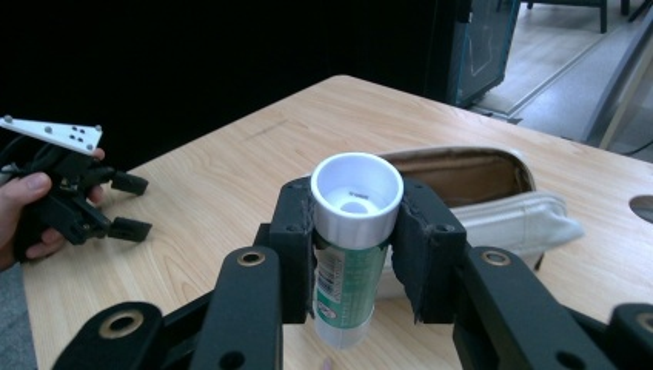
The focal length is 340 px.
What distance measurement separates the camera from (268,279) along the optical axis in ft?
0.206

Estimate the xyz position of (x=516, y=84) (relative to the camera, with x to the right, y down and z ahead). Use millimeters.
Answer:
(1106, -583, 1927)

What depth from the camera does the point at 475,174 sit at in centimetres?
28.0

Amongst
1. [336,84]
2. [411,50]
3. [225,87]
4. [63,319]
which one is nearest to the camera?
[63,319]

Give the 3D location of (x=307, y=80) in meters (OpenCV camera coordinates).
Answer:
(-0.078, -0.438, 1.416)

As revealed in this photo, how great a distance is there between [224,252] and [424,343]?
0.215 m

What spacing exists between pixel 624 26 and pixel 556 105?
4.781ft

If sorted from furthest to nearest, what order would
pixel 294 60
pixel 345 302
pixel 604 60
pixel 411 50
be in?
1. pixel 604 60
2. pixel 411 50
3. pixel 294 60
4. pixel 345 302

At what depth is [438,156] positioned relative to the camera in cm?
27.3

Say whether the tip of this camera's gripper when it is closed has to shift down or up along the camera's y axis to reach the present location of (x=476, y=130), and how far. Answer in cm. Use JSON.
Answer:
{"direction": "up", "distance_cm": 8.5}

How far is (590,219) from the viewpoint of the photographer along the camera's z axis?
0.334 m

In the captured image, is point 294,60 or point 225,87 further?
point 294,60

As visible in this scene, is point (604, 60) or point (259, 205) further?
point (604, 60)

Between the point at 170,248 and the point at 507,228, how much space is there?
0.331 metres

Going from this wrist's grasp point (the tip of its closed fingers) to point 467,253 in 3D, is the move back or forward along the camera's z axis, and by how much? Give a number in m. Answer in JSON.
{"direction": "back", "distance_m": 0.040}

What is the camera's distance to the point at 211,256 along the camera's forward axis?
354 millimetres

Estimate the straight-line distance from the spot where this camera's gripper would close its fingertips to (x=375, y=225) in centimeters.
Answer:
2.8

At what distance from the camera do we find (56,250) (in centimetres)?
38.4

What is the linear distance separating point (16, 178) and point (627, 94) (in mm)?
1771

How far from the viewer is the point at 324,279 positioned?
106 mm

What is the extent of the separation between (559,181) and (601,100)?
4.462 feet

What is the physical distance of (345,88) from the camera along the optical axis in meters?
0.645

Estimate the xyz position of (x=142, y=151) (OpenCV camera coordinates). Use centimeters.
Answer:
(-55.6, -10.0, 101.2)

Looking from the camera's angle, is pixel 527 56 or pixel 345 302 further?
pixel 527 56

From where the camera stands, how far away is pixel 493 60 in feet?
5.682

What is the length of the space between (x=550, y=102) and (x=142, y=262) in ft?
6.560

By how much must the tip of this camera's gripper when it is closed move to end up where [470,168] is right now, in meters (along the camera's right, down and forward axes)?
(0.111, -0.020, 0.165)
